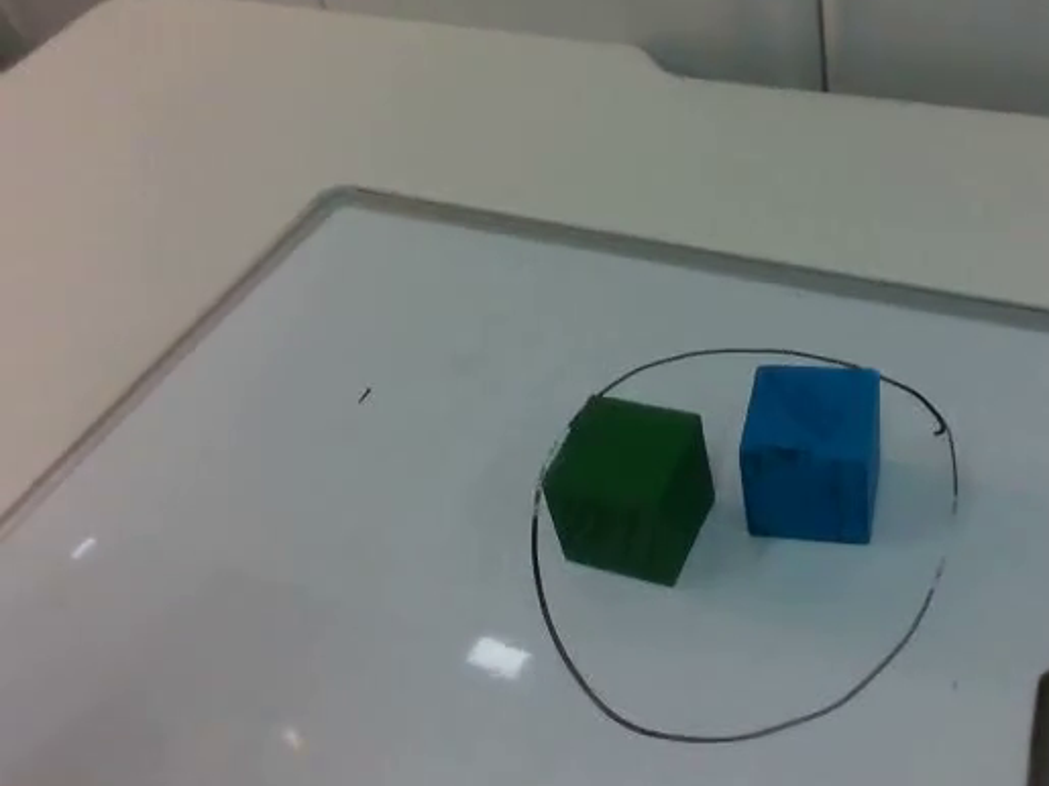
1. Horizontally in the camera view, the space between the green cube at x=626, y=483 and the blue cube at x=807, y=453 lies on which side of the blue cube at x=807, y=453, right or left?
left
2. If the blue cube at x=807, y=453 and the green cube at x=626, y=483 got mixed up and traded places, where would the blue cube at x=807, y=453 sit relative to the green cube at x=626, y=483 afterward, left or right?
left
